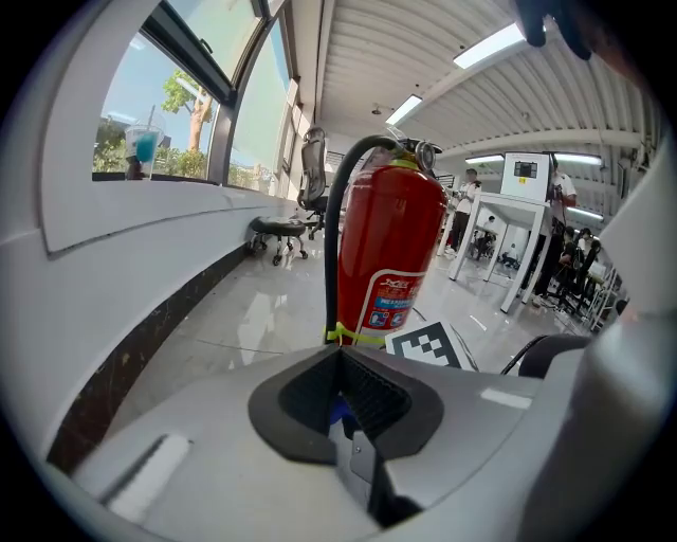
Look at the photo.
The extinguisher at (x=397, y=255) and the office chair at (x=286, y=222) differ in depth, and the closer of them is the extinguisher.
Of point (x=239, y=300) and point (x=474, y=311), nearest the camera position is point (x=239, y=300).
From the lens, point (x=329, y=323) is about 7.7 in away.
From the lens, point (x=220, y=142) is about 28.1 in away.
